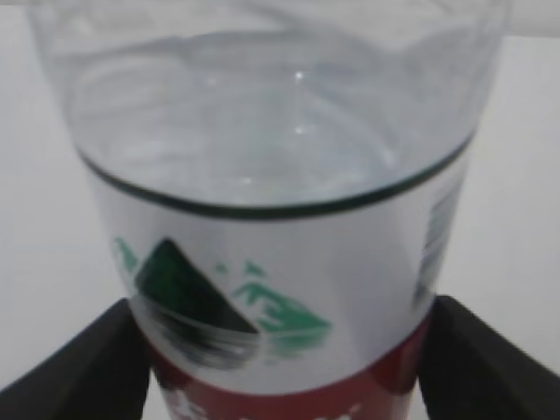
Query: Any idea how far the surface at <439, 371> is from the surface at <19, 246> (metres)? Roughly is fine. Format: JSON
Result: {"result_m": 0.20}
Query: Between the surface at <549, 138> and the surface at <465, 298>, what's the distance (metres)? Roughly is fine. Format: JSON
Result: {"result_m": 0.13}
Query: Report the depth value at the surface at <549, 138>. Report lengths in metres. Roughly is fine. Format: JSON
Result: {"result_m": 0.28}
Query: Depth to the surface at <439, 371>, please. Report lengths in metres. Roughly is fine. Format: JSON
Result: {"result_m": 0.11}
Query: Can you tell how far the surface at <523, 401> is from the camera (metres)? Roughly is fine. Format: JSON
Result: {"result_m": 0.08}
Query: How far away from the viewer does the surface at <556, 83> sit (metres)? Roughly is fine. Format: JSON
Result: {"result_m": 0.32}
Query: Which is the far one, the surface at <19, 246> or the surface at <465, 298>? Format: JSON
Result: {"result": "surface at <19, 246>"}
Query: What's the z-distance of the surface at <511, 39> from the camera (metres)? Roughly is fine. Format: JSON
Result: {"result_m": 0.37}
